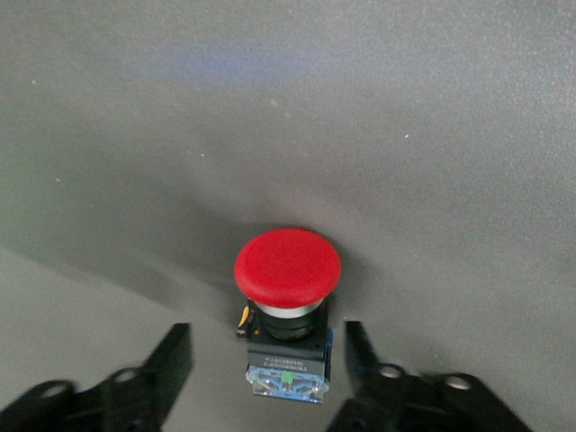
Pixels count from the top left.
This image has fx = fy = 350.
[request] How far should the hand move laterally to line up with the red-capped button?
[reply] 0.9 cm to the right.
[request] Up or down, going by the wrist camera, to point the end effector at the red-capped button?
[reply] Up.
